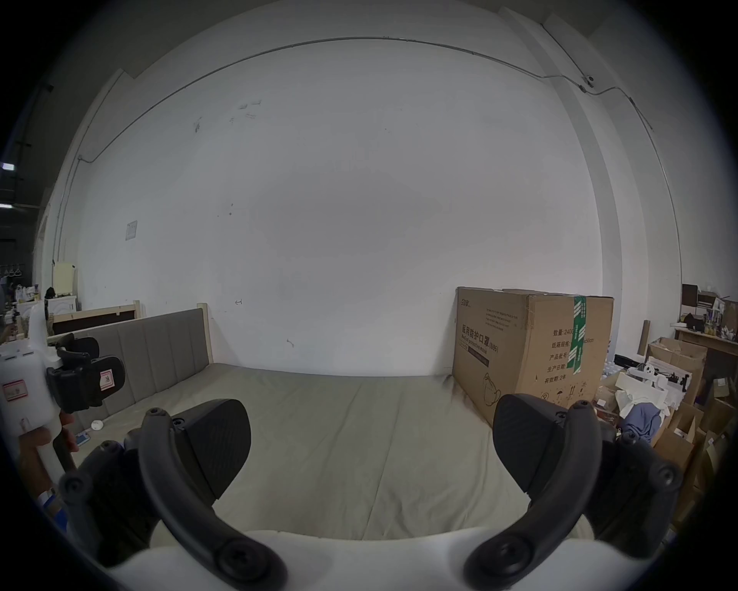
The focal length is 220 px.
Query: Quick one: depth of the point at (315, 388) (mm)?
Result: Depth: 986 mm.
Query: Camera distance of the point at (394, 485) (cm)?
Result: I'd say 42.1 cm.
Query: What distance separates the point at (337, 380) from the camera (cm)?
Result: 109.8 cm.
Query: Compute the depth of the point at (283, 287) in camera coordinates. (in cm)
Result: About 116.1 cm.
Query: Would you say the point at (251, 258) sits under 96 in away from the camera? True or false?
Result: true
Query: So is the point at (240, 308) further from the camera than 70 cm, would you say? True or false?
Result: true
